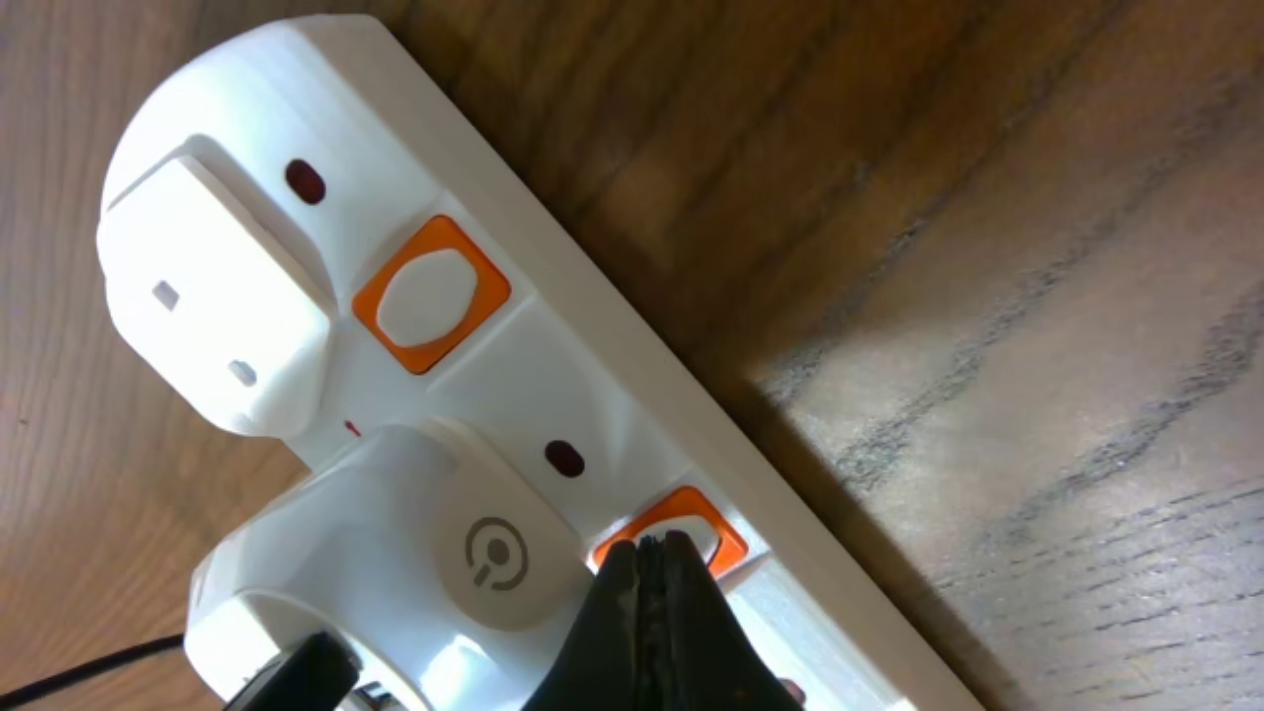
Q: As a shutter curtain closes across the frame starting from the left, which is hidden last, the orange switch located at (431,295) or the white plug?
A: The orange switch
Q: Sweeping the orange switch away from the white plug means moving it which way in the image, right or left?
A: Right
